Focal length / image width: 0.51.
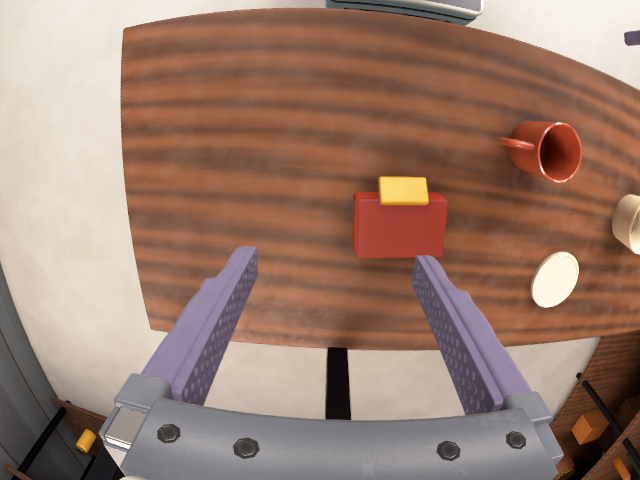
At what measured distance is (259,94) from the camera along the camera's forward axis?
45.6 cm

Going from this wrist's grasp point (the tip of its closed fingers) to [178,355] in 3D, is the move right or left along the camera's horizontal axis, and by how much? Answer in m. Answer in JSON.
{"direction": "left", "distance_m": 0.049}

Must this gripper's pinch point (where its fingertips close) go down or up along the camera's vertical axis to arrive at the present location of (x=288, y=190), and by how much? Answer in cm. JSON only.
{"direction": "up", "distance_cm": 9.1}

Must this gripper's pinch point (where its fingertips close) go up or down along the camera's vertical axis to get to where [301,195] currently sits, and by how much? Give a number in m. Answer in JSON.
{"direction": "up", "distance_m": 0.083}

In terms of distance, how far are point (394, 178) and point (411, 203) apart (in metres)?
0.043

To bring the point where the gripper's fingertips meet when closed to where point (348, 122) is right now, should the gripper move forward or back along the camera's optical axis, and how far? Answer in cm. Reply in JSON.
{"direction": "forward", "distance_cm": 30.1}

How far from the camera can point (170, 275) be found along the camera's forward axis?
57.2 centimetres

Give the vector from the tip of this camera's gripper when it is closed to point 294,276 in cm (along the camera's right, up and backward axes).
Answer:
(-5.2, -5.0, -39.5)

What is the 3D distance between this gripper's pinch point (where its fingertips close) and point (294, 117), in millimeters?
362

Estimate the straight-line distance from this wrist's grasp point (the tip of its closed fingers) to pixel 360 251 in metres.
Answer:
0.317

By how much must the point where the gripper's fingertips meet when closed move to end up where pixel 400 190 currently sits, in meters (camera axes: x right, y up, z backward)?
(0.105, 0.083, -0.282)

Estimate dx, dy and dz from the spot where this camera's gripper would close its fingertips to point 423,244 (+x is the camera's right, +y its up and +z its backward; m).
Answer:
(0.146, 0.007, -0.306)

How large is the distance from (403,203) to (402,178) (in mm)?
37

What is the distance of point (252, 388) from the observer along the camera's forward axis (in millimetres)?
1738

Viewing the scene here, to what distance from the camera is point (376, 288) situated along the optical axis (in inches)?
22.29

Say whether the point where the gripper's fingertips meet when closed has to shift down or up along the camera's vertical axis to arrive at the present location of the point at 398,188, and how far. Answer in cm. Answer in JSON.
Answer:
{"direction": "up", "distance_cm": 8.6}

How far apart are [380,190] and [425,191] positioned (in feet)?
0.215

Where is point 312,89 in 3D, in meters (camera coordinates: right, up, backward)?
(-0.011, 0.223, -0.452)

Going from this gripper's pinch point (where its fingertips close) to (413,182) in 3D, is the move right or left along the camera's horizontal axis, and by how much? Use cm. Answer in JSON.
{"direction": "right", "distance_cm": 12.5}

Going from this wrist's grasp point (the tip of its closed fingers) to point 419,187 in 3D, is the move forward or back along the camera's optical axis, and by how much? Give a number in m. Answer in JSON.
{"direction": "forward", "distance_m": 0.282}
